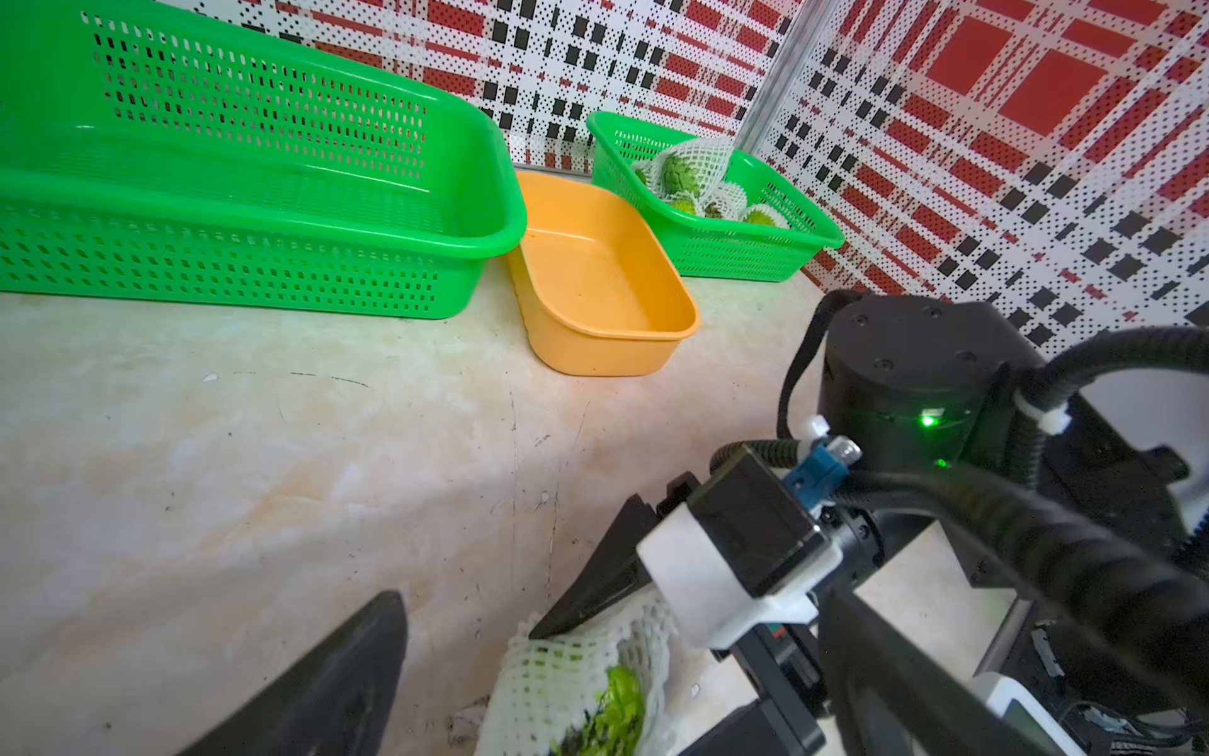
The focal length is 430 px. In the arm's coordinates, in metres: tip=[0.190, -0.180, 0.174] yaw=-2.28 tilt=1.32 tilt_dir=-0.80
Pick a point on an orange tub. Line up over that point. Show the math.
Orange tub: at (611, 313)
Spot straight below the gripper: (511, 724)
Error right in the picture ≈ 0.055 m
Error up in the picture ≈ 0.344 m
Picture right, in the arm's axes = (cos(yaw), sin(yaw)) = (cos(-2.28), sin(-2.28)) = (-0.651, -0.759)
Picture up, in the arm's axes = (-sin(yaw), cos(yaw)) = (0.759, -0.651)
Move = error right × picture right + error up × picture up = 0.055 × (-0.651, -0.759) + 0.344 × (0.759, -0.651) = (0.225, -0.266) m
New position = tip + move = (0.190, -0.180) + (0.225, -0.266) = (0.415, -0.446) m
Distance to move = √(0.225² + (-0.266)²) = 0.348 m
Lined up already (within 0.02 m)? 0.348 ≥ 0.02, so no
